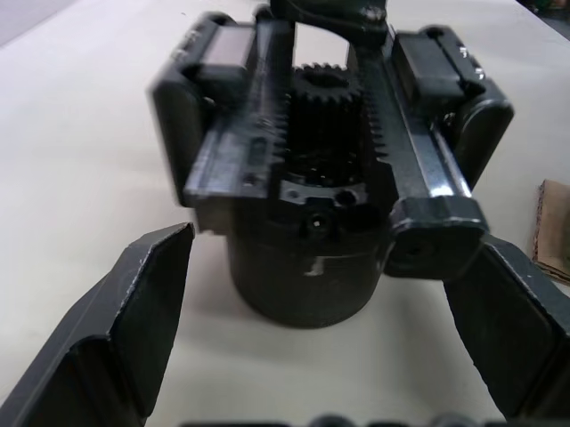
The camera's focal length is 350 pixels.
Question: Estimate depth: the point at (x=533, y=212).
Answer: 12.5cm

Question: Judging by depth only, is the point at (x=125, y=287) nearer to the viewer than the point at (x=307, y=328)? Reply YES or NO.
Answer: YES

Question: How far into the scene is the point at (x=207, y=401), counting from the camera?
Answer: 8.0cm

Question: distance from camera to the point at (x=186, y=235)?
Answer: 9.2cm

